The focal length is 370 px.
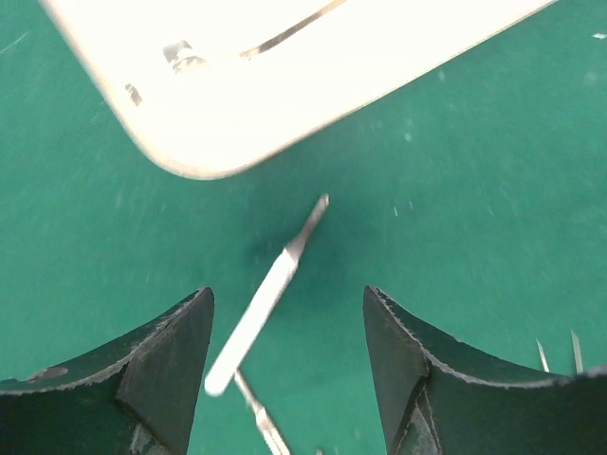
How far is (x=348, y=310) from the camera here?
7.22 inches

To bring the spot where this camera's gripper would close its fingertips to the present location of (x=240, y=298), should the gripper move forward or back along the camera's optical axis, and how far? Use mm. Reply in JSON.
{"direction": "forward", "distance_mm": 34}

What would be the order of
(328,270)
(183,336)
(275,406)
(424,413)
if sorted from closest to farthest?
1. (424,413)
2. (183,336)
3. (328,270)
4. (275,406)

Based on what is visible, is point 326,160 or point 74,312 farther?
point 74,312

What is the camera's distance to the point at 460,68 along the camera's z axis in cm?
14.6

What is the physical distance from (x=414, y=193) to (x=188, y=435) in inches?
4.97

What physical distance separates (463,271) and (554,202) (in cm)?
5.0

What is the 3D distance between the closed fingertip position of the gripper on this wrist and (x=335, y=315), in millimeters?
45

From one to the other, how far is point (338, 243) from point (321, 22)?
92 mm

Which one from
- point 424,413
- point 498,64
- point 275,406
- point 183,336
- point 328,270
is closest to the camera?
point 424,413

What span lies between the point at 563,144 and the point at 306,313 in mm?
137

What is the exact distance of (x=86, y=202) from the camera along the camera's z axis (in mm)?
169

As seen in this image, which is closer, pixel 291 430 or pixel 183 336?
pixel 183 336

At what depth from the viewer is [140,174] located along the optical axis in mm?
164

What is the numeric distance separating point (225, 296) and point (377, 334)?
9.0 centimetres

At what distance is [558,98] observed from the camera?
14.9 centimetres

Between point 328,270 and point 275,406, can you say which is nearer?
point 328,270

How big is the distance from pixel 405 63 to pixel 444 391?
0.406ft

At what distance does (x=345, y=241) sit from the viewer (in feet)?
0.562

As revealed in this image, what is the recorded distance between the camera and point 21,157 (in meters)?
0.163

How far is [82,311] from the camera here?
0.618 ft

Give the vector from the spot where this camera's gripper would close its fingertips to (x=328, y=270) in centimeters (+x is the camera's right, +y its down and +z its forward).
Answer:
(1.7, -0.5, 2.8)

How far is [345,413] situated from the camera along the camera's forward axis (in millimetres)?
206

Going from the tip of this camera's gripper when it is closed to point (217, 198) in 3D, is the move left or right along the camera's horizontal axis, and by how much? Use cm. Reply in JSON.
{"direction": "left", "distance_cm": 3.3}

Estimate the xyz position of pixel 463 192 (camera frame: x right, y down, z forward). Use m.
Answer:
(0.068, -0.017, 0.163)

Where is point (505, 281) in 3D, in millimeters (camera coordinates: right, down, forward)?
(94, 24, 177)

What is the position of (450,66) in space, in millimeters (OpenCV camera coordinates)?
(56, -65, 146)
